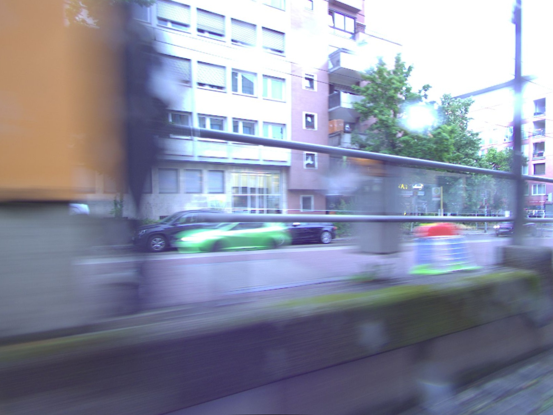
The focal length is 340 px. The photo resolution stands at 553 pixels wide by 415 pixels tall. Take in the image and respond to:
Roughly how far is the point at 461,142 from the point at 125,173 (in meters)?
41.3

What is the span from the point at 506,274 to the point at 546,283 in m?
0.77

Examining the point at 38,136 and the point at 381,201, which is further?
the point at 381,201

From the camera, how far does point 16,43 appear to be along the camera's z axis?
1.30 m

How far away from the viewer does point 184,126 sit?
1.67 metres

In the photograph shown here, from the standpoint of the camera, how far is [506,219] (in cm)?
347

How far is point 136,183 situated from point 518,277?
3.32m

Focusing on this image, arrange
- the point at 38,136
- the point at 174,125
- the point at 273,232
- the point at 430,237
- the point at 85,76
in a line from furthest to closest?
the point at 273,232
the point at 430,237
the point at 174,125
the point at 85,76
the point at 38,136

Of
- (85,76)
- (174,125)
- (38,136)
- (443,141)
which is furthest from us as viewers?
(443,141)

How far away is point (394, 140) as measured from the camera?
24.3 m

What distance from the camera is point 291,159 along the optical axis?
80.0ft

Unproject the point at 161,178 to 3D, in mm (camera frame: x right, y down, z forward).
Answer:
(-595, -141, 1759)

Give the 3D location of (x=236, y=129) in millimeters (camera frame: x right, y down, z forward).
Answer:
(-218, -413, 1874)

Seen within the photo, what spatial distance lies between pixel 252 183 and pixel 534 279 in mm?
2880

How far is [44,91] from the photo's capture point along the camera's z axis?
4.48ft

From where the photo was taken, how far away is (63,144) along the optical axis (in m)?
1.41

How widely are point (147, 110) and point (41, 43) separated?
44cm

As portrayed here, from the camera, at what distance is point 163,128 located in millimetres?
1902

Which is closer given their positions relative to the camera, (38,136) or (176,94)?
(38,136)

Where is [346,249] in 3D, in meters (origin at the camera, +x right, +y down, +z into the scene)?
(0.54, 0.32, 2.66)

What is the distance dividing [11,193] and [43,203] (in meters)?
0.13

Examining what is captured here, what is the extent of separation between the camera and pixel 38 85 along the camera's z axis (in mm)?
1245

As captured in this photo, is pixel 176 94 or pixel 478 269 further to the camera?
pixel 478 269
